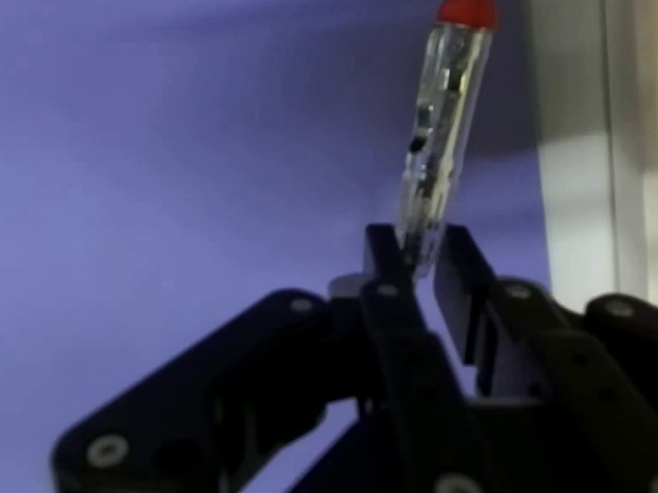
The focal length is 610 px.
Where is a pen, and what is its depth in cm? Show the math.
Position in the image: (439, 133)
Edges: (413, 129), (467, 142)
Span in pixels = √((467 − 413)² + (142 − 129)²) = 56 px
Real span ≈ 1.5 cm
Depth = focal length × real span / span in pixels = 610 × 1.5 / 56 = 16.3 cm
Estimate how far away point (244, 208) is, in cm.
24.0
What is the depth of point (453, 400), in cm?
8.8
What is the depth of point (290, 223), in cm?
24.2
